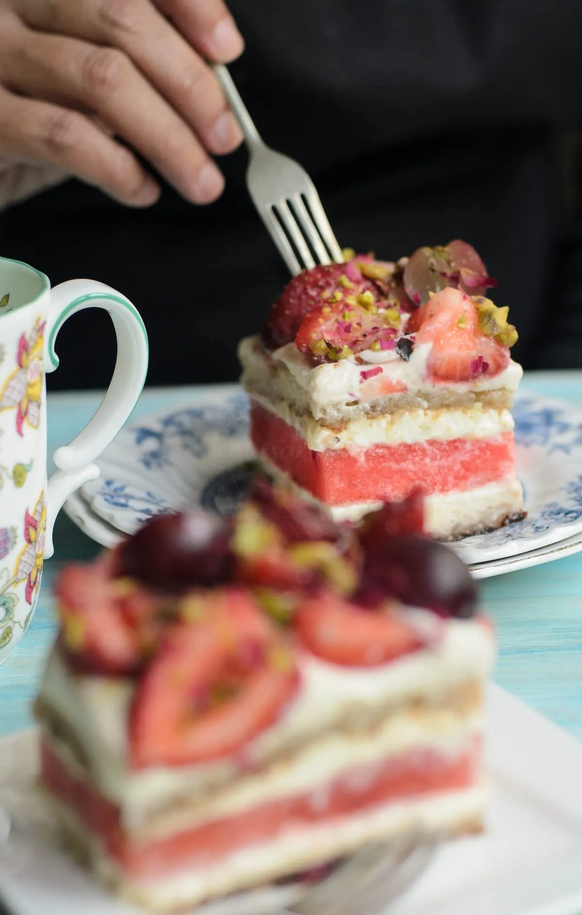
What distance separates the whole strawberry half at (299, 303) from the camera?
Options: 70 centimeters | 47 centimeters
47 centimeters
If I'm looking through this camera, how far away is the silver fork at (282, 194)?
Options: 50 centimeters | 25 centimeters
50 centimeters
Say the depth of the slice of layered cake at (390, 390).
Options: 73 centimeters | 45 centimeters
45 centimeters
